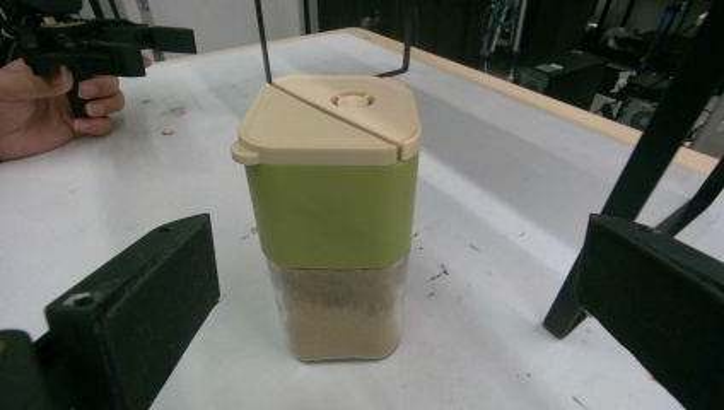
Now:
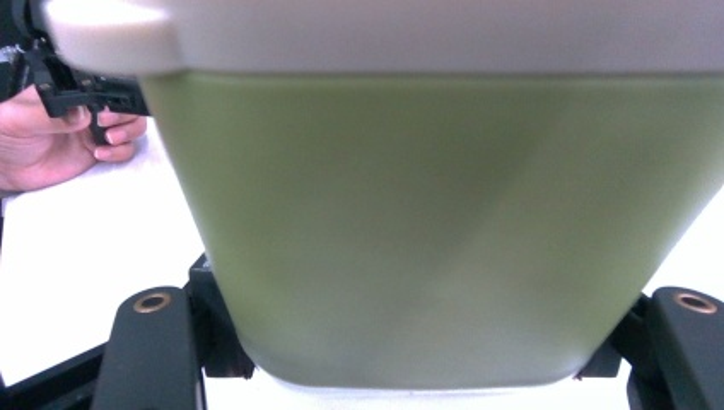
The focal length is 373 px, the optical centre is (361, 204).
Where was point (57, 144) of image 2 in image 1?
[38, 114]
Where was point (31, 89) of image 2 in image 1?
[18, 61]
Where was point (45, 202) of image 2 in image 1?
[24, 168]
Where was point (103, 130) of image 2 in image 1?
[83, 102]
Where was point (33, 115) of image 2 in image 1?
[18, 81]
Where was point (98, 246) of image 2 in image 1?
[75, 200]
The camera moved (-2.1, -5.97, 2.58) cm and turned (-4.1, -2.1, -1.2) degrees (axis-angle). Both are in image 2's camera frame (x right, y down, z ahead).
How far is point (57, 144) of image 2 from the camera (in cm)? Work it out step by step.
In image 1: (38, 114)
Lens distortion: small
Corrected for the turn = (38, 114) rotated by (4.1, 2.1, 1.2) degrees = (57, 82)
Parallax in y = 82 - 144 = -62 px
Pixels from centre = 82 - 204 = -122 px
Depth = (focal length · move down - pixels from centre · move ahead) / parallax = (373 · (-5.97) - (-122) · 2.58) / (-62) = (-2226.81 - (-314.76)) / (-62) = -1912.05 / (-62) = 30.8 cm
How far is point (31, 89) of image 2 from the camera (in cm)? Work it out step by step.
In image 1: (18, 61)
Lens distortion: small
Corrected for the turn = (18, 61) rotated by (4.1, 2.1, 1.2) degrees = (36, 28)
Parallax in y = 28 - 89 = -61 px
Pixels from centre = 28 - 204 = -176 px
Depth = (focal length · move down - pixels from centre · move ahead) / parallax = (373 · (-5.97) - (-176) · 2.58) / (-61) = (-2226.81 - (-454.08)) / (-61) = -1772.73 / (-61) = 29.1 cm
